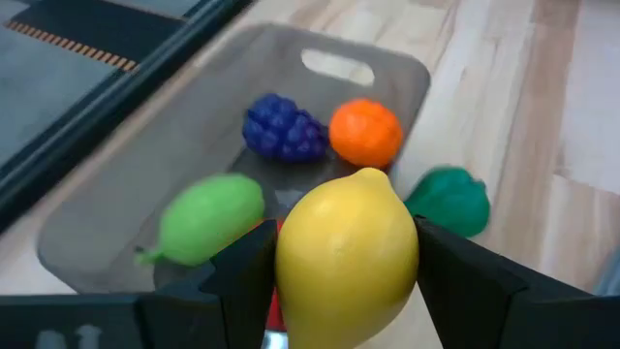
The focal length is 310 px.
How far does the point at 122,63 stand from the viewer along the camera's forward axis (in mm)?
1804

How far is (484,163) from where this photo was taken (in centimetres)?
24.2

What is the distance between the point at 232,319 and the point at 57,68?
2416mm

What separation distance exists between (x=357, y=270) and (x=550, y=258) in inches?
7.34

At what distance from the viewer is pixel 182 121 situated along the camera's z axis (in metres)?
0.292

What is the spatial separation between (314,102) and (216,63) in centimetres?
12.5

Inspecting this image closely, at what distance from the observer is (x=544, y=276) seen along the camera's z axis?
2.53 inches

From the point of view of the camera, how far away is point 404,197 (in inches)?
9.13

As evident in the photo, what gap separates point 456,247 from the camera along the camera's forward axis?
79 mm

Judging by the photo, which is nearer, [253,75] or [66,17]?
[253,75]

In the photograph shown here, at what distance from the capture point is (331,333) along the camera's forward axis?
0.085 m

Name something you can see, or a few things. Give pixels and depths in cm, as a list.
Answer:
- tub (115, 209): 24.5 cm
- yellow lemon (346, 254): 8.1 cm

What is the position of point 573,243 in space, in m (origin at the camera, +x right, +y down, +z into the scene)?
(0.171, 0.043, 0.203)

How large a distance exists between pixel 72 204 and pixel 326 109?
0.226 metres

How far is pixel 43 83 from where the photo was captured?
5.795 ft

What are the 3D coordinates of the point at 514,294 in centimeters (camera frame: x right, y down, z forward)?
(3.7, 2.2, 5.7)

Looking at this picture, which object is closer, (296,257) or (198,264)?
(296,257)
